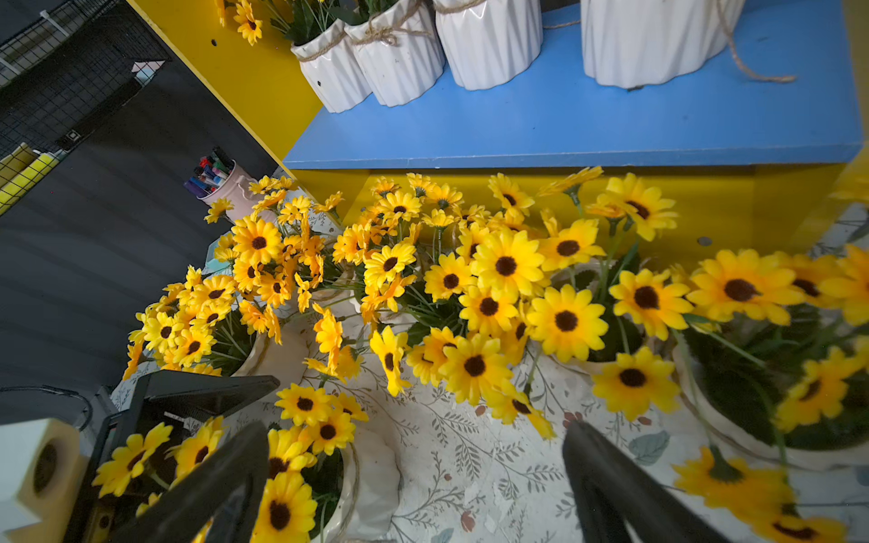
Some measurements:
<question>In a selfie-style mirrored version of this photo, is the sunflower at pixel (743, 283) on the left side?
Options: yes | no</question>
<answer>yes</answer>
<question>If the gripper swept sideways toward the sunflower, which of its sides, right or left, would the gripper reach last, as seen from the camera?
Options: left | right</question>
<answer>right</answer>
